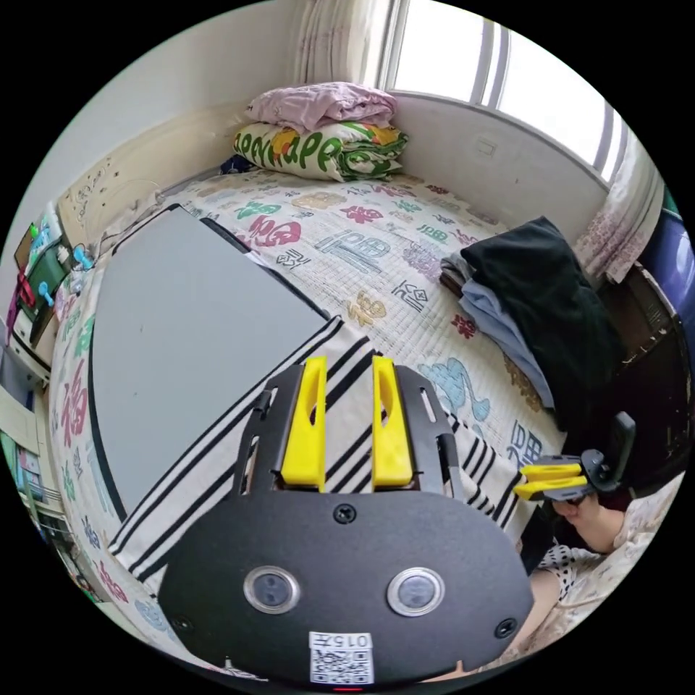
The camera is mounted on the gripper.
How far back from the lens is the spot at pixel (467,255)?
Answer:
Depth: 36.1 cm.
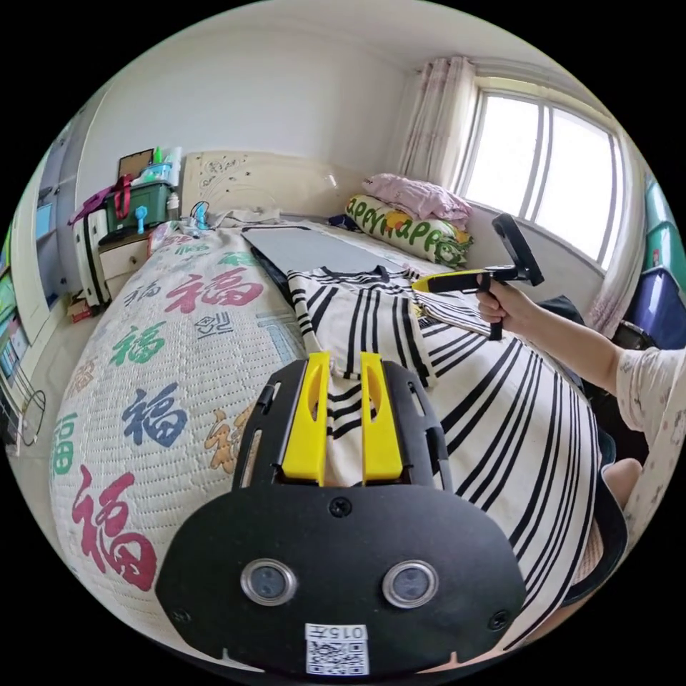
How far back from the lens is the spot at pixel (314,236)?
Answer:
Depth: 115.8 cm.
